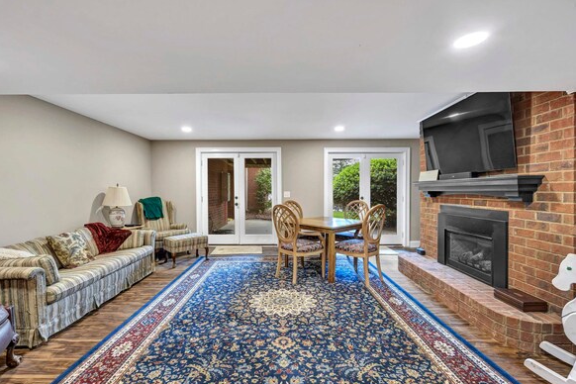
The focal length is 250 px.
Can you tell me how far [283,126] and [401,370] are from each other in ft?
11.2

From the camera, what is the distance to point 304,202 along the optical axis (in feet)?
17.4

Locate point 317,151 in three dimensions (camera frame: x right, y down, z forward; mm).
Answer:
(598, -829, 5266)

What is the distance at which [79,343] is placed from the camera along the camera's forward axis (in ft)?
6.32

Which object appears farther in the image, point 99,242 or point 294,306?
point 99,242

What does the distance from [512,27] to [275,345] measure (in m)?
2.41

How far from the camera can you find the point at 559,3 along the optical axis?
113 centimetres

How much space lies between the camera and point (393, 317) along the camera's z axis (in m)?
2.38

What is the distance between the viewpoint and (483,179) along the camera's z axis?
254cm

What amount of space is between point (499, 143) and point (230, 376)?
306 cm

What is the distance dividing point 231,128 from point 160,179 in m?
2.18

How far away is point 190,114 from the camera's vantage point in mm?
3378

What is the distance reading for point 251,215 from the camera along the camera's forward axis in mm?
5375

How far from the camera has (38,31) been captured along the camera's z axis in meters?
1.28

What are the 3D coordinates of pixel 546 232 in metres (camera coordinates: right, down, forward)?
(2.08, 0.32, 2.10)

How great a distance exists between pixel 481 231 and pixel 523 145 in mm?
918

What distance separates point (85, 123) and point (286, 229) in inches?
124

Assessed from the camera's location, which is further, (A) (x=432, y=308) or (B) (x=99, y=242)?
(B) (x=99, y=242)

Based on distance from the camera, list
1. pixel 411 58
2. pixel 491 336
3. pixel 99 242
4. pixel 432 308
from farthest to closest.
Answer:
1. pixel 99 242
2. pixel 432 308
3. pixel 491 336
4. pixel 411 58

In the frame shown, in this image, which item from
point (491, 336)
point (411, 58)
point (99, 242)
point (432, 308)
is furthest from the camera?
point (99, 242)

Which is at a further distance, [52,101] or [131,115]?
[131,115]

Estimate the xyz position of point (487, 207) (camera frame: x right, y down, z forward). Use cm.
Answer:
(207, 16, 269)

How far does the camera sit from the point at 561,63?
1.64m
